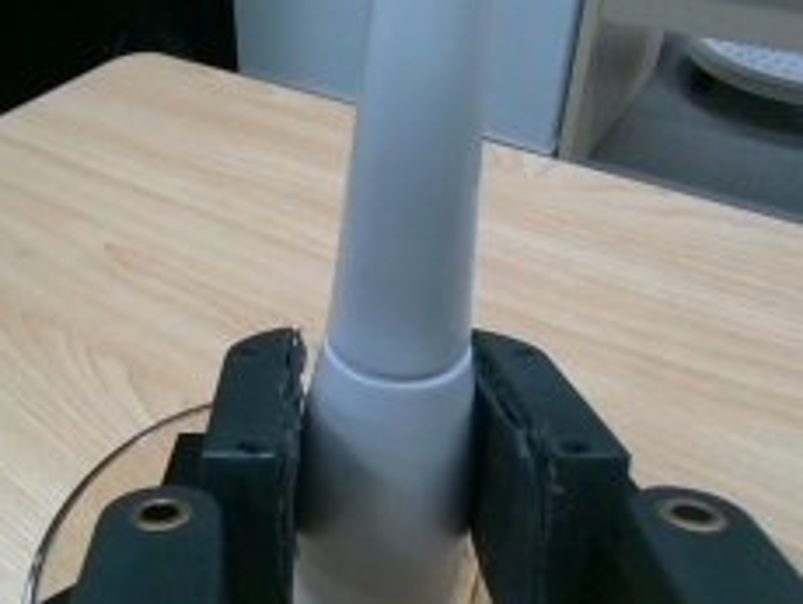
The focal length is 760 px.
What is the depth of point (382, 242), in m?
0.08
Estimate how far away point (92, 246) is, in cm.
36.2
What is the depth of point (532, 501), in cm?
7.5
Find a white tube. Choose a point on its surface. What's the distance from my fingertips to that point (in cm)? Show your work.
Where the fingertips would meet: pixel (372, 389), depth ≈ 11.2 cm
White tube: pixel (382, 476), depth ≈ 8.7 cm
Ahead = object depth - fingertip depth = 8.7 - 11.2 = -2.5 cm
Right of the fingertips ≈ -0.1 cm
Down from the fingertips ≈ 0.8 cm
Straight-line distance = √(ahead² + right² + down²) = √((-2.5)² + (-0.1)² + 0.8²) = 2.6 cm
